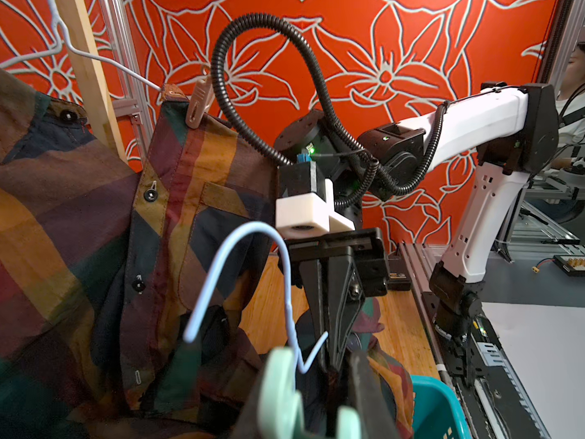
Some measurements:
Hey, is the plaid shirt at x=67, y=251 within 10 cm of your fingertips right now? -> no
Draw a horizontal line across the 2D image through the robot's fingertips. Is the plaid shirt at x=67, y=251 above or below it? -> above
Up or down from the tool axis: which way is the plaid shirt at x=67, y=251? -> down
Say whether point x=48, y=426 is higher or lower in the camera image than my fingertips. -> lower
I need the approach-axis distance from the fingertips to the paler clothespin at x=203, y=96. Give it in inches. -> 8.4 in
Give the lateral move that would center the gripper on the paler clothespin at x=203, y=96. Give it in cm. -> 10.8 cm left
